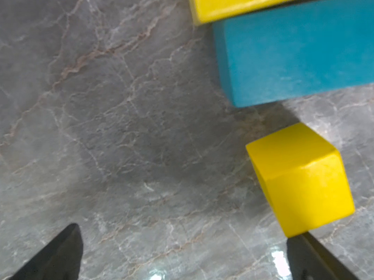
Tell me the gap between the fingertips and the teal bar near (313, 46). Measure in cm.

about 8.1cm

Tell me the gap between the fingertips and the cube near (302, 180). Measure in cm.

about 5.1cm

